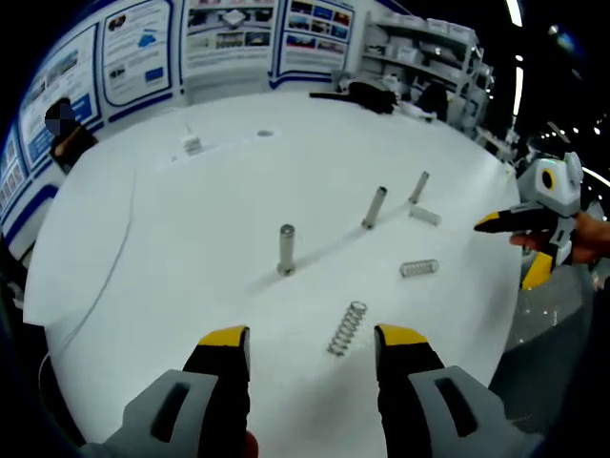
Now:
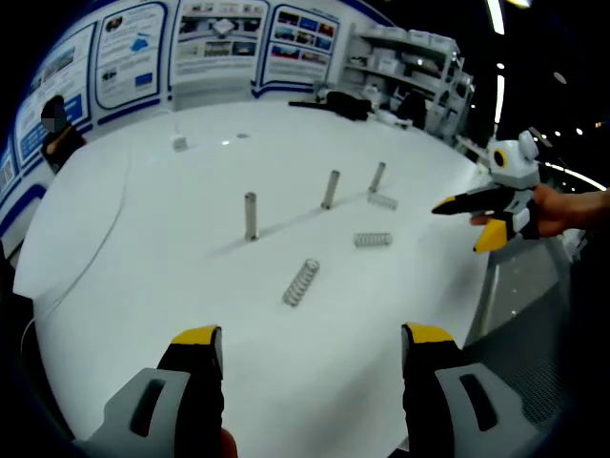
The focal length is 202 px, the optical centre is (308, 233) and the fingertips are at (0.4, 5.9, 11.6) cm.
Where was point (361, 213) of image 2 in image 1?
[404, 232]
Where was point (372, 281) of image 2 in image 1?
[418, 318]
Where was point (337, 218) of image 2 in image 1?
[380, 239]
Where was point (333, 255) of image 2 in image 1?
[378, 288]
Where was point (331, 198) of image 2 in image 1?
[374, 218]
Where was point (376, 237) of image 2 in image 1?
[423, 264]
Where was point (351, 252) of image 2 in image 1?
[397, 283]
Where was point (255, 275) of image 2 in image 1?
[295, 319]
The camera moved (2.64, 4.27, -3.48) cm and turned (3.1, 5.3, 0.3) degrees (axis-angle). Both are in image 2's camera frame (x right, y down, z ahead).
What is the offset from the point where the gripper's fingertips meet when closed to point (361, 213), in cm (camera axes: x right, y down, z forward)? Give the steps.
Match in image 1: (404, 232)
Lens distortion: small
Corrected for the turn = (404, 232) rotated by (-3.1, -5.3, -0.3) degrees = (382, 242)
Shift in y = 242 - 213 = 29 px
Pixels from centre = 242 - 233 = 9 px
Depth = (focal length * move down - pixels from centre * move ahead) / shift = (202 * 4.27 - 9 * (-3.48)) / 29 = (862.54 - (-31.32)) / 29 = 893.86 / 29 = 30.8 cm
Right of the camera: about 8.3 cm
Down from the camera: about -3.2 cm
Offset = (right, down, depth) - fingertips = (8.3, -3.2, 30.8) - (0.4, 5.9, 11.6) = (7.9, -9.1, 19.2) cm
Is that point where the fingertips would close? no
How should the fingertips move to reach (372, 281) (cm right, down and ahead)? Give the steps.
Match in image 1: (418, 318)
Lens distortion: too large to triangulate
Depth: about 21.4 cm
Right of the camera: about 7.1 cm
Down from the camera: about 5.3 cm
Offset = (right, down, depth) - fingertips = (7.1, 5.3, 21.4) - (0.4, 5.9, 11.6) = (6.7, -0.6, 9.8) cm
Is that point where the fingertips would close? no
